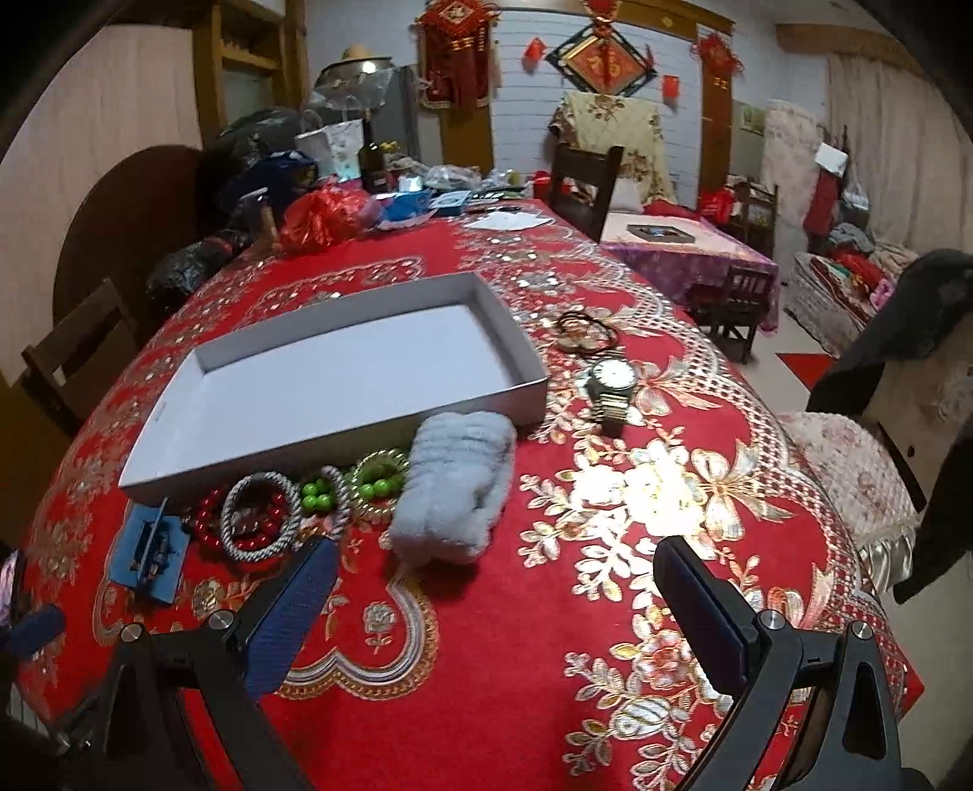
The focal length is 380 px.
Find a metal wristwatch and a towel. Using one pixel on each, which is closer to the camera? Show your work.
Metal wristwatch: at (613, 380), depth ~ 25.8 cm
Towel: at (461, 460), depth ~ 18.2 cm
Comparison: 18.2 < 25.8
Closer: towel
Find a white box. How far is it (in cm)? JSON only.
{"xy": [332, 380], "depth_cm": 30.0}
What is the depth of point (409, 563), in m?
0.172
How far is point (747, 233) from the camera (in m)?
2.210
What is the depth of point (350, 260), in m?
0.572
